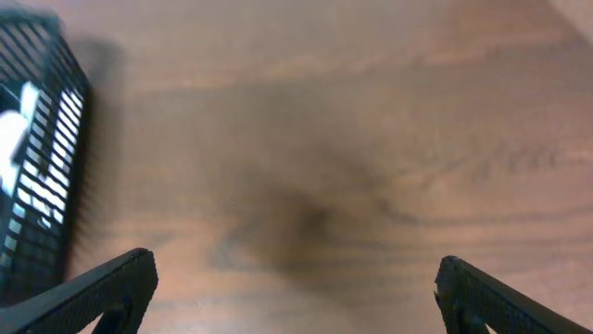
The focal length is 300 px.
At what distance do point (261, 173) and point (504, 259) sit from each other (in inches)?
10.06

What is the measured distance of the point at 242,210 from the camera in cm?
30.3

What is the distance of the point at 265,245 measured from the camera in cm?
28.8

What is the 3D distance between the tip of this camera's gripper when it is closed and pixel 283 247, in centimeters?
19.8

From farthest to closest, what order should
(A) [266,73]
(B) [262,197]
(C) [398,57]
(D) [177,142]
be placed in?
(C) [398,57] → (A) [266,73] → (D) [177,142] → (B) [262,197]

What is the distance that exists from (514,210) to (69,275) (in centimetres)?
44.1

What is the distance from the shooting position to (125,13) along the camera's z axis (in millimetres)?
434

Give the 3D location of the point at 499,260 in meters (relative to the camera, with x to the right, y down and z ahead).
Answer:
(0.200, 0.092, 0.290)

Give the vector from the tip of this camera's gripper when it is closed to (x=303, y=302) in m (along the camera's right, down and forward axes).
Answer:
(0.009, 0.086, 0.170)

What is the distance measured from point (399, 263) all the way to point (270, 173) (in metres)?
0.157

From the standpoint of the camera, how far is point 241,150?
1.098 feet

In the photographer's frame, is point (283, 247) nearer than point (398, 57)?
Yes

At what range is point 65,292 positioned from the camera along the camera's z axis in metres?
0.066

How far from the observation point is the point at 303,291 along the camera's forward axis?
0.269 metres

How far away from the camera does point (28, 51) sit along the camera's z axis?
12.93 inches

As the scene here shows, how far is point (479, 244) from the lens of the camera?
296mm

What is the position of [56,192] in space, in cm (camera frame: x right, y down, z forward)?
(-21.9, 2.5, 27.6)

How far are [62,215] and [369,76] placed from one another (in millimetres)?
375

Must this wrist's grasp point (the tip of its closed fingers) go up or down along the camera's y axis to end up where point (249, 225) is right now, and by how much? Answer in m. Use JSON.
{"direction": "down", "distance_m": 0.024}

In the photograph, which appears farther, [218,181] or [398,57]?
[398,57]

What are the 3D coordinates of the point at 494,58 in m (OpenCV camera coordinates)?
(0.284, -0.151, 0.422)

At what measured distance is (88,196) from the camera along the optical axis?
0.992 ft

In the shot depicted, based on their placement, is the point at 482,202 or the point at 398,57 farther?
the point at 398,57

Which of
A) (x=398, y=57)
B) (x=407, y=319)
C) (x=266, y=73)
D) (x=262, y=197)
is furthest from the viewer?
(x=398, y=57)

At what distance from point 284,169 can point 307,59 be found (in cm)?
16.9

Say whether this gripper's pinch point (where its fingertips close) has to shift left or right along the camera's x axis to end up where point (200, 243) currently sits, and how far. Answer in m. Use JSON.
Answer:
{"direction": "left", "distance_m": 0.088}

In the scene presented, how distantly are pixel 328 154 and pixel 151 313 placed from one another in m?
0.228
